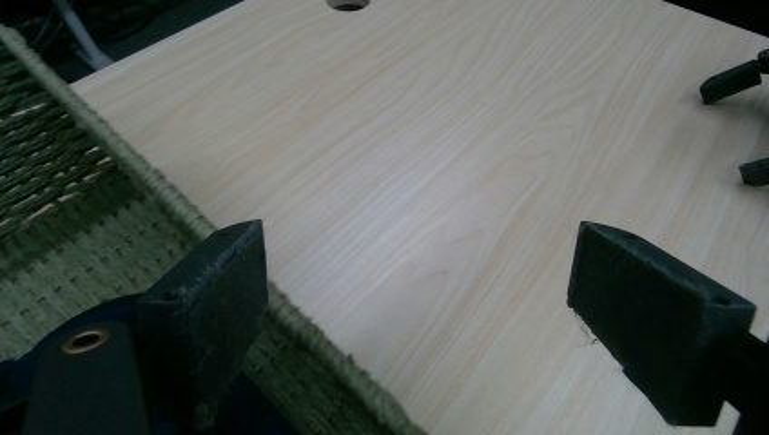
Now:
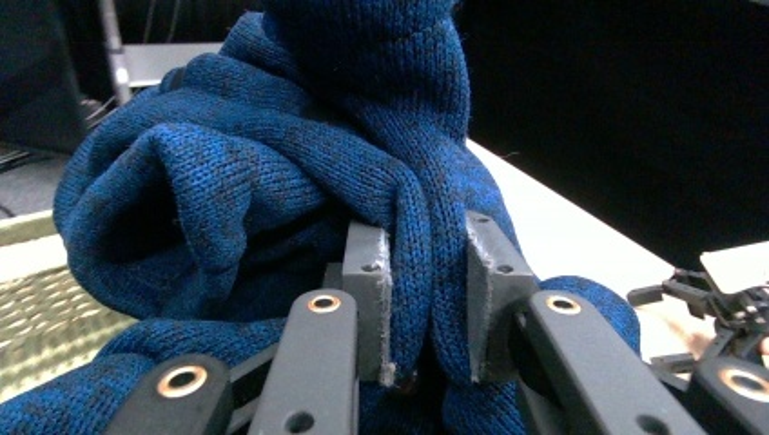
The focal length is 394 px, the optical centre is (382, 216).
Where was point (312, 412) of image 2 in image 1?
out of view
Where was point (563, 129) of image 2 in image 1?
out of view
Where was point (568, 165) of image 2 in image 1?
out of view
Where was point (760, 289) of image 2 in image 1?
out of view
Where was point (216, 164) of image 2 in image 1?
out of view
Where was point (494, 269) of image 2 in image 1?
moved
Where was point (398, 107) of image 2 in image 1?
out of view
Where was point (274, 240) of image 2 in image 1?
out of view
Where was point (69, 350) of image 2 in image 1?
out of view
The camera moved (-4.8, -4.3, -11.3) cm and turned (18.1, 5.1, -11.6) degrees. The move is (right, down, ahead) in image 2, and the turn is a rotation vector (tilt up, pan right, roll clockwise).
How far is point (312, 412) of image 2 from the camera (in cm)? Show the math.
In image 1: out of view, so can't triangulate
Estimated depth: about 4.9 cm
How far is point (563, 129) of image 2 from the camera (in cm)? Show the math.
In image 1: out of view, so can't triangulate
Estimated depth: about 108.2 cm
